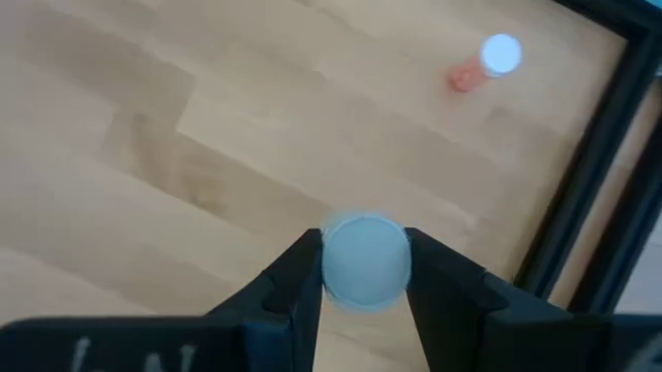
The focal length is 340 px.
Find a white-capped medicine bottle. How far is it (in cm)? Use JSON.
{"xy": [364, 257], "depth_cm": 9.2}
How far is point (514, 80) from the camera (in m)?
0.284
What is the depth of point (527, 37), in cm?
28.3
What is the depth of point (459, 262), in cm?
7.7
